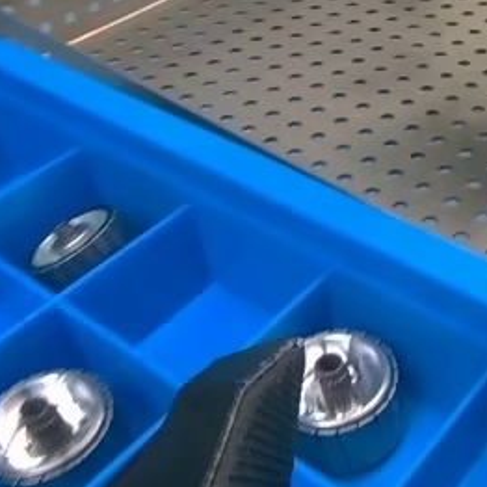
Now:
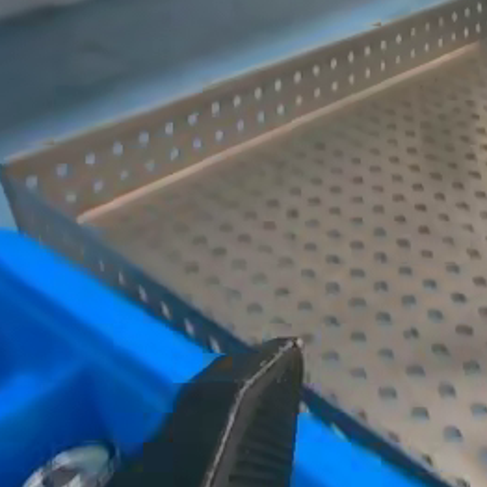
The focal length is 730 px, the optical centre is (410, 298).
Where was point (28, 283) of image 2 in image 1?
[25, 78]
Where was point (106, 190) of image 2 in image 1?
[79, 22]
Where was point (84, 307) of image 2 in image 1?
[77, 93]
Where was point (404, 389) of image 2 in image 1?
[360, 175]
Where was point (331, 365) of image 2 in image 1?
[296, 159]
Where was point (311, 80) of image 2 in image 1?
out of view
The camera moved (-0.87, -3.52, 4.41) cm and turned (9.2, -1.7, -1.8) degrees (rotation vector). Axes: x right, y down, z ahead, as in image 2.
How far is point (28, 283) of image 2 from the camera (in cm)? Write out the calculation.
In image 1: (25, 78)
Lens distortion: too large to triangulate
Depth by eye ≈ 22.1 cm
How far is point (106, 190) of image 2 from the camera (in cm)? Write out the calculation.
In image 1: (79, 22)
Lens distortion: too large to triangulate
Depth by eye ≈ 36.7 cm
